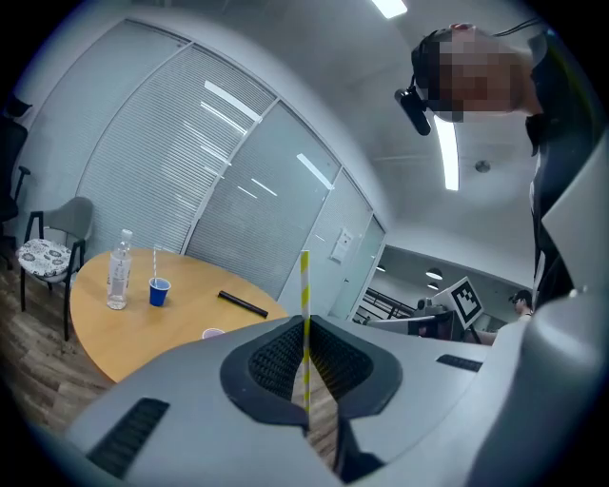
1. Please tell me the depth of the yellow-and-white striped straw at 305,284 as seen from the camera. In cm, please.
~10.3 centimeters
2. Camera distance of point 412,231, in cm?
~265.6 centimeters
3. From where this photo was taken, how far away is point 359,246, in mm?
~2367 millimeters
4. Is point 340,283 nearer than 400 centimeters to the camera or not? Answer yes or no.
Yes
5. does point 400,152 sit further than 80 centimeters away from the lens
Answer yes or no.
Yes
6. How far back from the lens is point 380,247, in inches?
~113.5 inches
